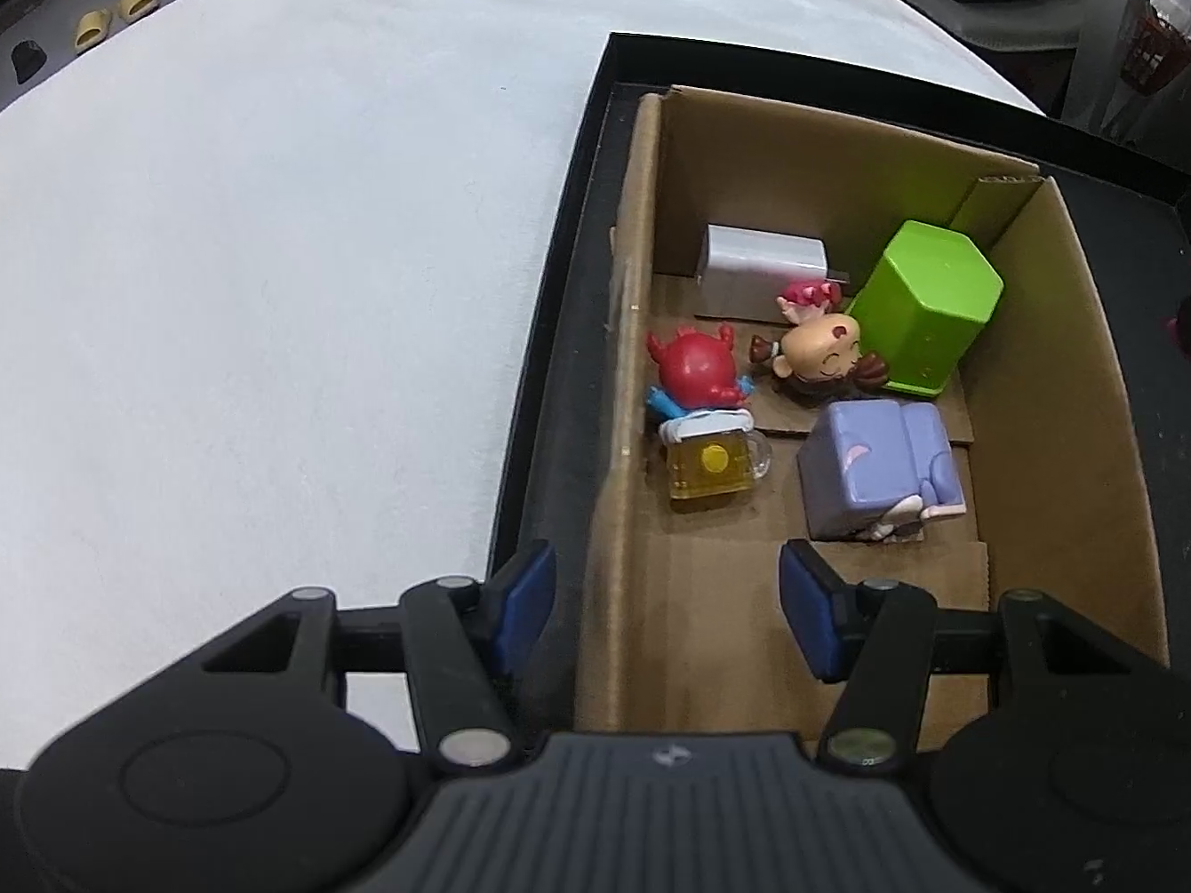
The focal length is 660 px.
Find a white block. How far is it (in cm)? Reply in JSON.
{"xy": [763, 256], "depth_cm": 24.3}
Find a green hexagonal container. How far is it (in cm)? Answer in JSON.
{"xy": [931, 304], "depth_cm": 21.8}
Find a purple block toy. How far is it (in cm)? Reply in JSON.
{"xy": [879, 467], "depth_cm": 20.5}
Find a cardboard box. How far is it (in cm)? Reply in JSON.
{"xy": [1110, 427], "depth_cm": 17.2}
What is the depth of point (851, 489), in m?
0.202
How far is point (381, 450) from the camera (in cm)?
23.9
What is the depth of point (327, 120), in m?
0.326
